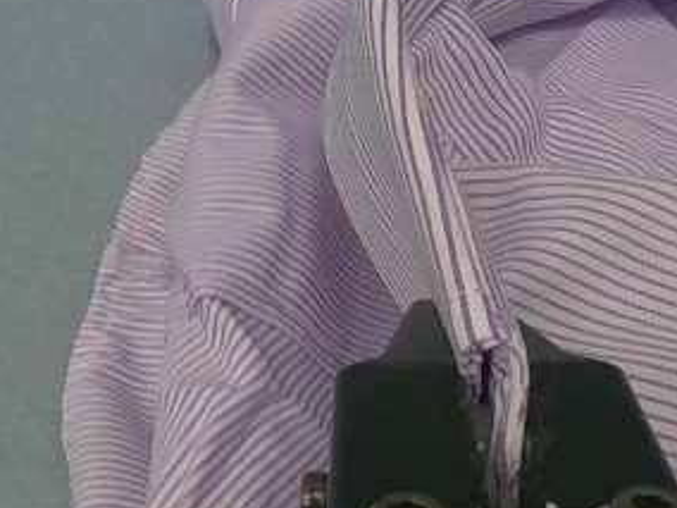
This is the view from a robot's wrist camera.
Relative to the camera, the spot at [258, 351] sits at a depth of 16.5 cm.
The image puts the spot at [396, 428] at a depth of 14.7 cm.
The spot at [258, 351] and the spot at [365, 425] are 2.7 cm apart.
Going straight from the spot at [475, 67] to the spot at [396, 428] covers 15.4 cm.
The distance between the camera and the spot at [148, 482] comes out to 15.7 cm.
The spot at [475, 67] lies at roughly 27.5 cm from the camera.
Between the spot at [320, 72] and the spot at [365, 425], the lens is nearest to the spot at [365, 425].
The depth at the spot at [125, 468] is 16.8 cm.
